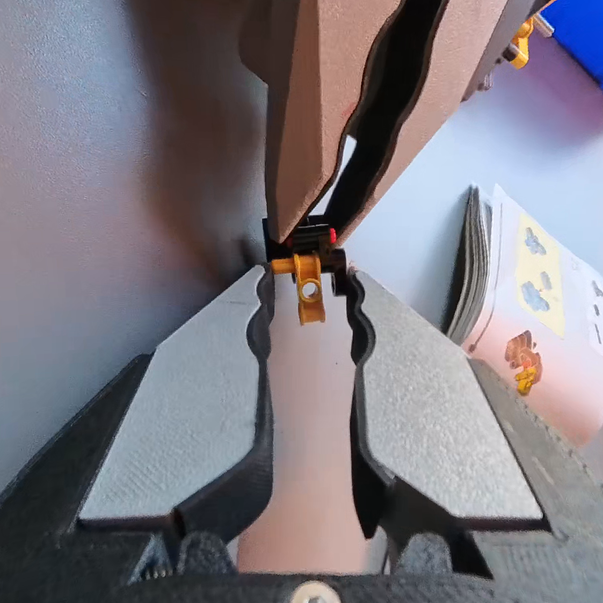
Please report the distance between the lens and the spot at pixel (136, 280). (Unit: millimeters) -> 131 mm
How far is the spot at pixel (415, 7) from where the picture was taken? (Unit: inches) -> 4.9 in
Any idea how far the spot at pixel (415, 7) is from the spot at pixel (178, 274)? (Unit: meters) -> 0.104 m
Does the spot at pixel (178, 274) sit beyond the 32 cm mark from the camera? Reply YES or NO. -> NO
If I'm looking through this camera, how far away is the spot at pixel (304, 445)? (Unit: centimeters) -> 14.8 cm
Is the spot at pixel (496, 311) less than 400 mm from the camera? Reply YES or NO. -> YES
